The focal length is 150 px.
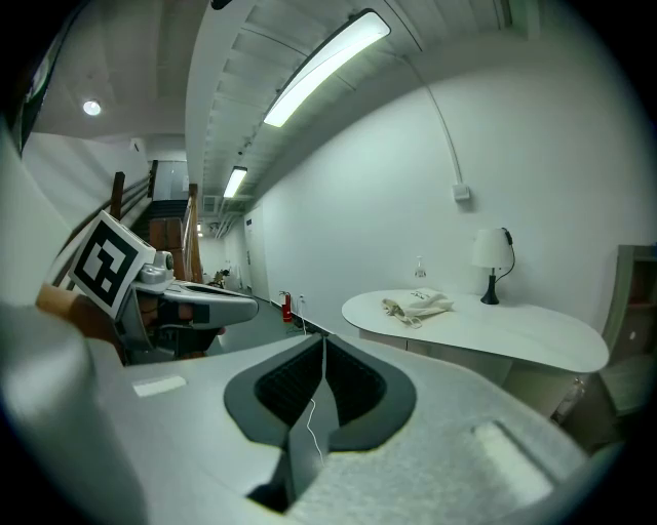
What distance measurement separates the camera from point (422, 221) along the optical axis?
88.8 centimetres

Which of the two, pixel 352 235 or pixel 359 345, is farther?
pixel 352 235

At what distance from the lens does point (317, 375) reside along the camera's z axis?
0.299 feet

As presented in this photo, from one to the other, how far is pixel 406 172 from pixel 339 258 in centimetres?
91.5

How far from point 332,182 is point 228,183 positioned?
1833 mm

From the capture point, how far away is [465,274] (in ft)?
2.371

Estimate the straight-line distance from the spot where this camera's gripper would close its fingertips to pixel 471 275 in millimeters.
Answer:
1020

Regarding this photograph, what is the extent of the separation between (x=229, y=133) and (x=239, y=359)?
7.934 feet

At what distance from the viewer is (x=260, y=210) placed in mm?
2894

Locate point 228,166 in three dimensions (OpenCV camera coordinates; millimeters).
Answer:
(-1670, -1594, 2145)

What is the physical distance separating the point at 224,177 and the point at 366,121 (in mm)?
2738

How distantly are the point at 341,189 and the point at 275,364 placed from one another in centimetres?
148.1

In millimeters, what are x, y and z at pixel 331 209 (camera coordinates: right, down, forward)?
(41, -499, 1482)

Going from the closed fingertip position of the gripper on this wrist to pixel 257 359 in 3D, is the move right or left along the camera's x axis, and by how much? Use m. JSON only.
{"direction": "left", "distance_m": 0.028}

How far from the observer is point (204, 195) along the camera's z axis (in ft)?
8.781

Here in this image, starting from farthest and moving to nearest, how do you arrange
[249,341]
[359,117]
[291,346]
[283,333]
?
[283,333] → [249,341] → [359,117] → [291,346]

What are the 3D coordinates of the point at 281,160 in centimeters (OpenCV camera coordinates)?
(-70.3, -156.2, 213.4)

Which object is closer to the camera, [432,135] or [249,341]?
[432,135]

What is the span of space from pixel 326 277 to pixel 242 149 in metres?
2.170

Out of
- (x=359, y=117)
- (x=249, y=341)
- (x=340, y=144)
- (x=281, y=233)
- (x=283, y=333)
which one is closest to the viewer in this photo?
(x=359, y=117)

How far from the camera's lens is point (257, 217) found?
9.902 feet

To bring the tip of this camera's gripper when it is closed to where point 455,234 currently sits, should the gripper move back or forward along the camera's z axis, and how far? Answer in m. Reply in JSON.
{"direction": "forward", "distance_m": 0.642}

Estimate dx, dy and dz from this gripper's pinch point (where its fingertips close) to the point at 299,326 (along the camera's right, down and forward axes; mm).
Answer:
(-388, 894, 1997)

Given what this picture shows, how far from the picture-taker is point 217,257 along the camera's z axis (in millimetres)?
3929

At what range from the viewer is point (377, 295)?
3.072 feet

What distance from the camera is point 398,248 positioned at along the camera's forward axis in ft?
3.390

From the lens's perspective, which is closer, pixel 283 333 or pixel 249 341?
pixel 249 341
